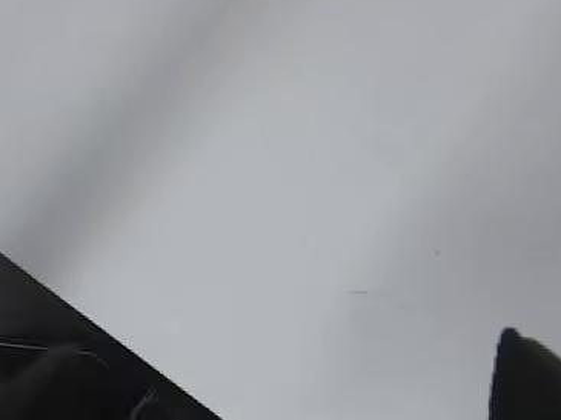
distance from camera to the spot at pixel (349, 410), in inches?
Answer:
about 16.1 inches
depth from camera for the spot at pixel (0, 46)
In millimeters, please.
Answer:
about 481 millimeters
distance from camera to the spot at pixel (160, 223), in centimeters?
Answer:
about 44.5 centimeters
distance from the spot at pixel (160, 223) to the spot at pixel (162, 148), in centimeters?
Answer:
about 4.6 centimeters
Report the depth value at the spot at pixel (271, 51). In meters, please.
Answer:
about 0.460 meters
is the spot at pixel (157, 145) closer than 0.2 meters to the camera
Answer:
no
